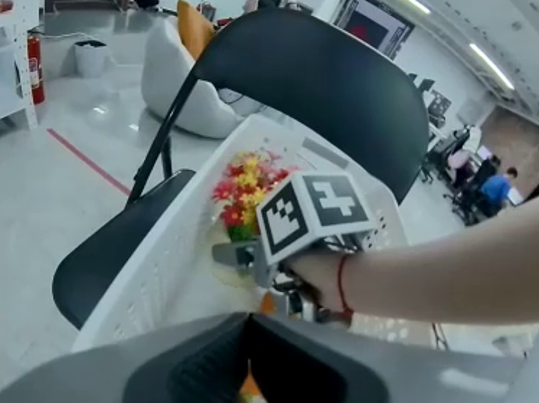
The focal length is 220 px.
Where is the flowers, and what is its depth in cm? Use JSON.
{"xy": [242, 192], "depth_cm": 25.8}
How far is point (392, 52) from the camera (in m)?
4.32
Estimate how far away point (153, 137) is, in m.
1.16
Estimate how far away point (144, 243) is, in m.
0.12
